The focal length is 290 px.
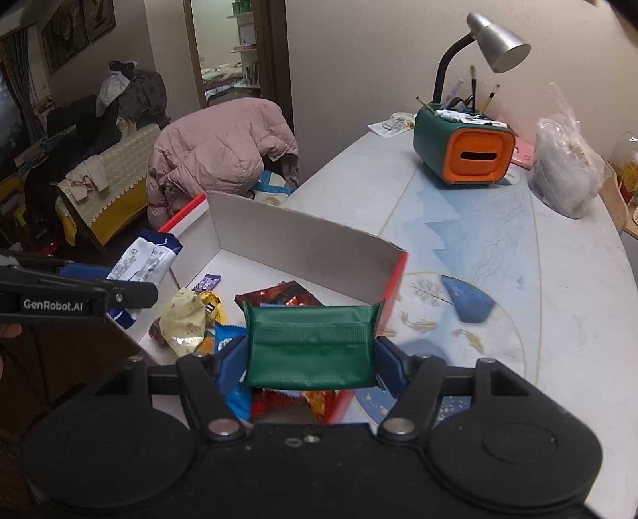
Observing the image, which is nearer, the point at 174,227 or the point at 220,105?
the point at 174,227

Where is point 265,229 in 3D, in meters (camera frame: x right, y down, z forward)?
(-0.061, -0.054, 0.373)

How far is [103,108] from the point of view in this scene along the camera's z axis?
1363 millimetres

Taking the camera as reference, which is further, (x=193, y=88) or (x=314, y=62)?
(x=193, y=88)

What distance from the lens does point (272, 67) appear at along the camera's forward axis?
219.9 centimetres

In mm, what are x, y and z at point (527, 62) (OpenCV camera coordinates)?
(672, -655, 564)

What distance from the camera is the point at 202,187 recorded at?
874 millimetres

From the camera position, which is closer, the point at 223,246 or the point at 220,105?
the point at 223,246

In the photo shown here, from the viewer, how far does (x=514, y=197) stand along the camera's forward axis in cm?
53.7

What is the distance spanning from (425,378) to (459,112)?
1.993 feet

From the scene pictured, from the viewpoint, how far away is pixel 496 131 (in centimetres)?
45.0

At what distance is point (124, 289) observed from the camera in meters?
0.159

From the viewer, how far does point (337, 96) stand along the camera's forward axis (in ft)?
3.357

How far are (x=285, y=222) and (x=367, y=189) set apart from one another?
263mm

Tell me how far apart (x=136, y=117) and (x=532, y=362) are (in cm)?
199.0

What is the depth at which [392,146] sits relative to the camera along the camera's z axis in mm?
684

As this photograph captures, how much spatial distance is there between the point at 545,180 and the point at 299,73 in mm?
986

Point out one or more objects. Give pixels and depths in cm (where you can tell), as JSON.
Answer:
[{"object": "desk lamp", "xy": [499, 37]}, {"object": "green packet", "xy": [310, 343], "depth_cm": 13.8}, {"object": "clear plastic bag", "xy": [566, 171]}, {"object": "green-and-orange organizer", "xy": [462, 153], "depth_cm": 49.2}]
